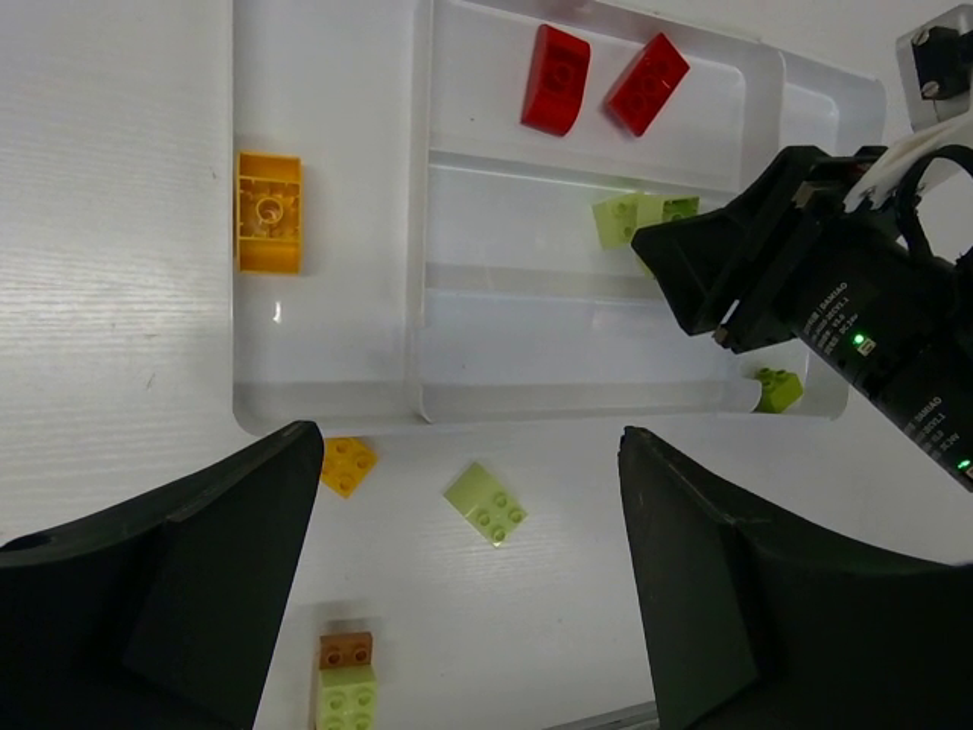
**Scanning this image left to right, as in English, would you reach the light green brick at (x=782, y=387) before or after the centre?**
After

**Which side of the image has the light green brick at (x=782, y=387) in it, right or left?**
Right

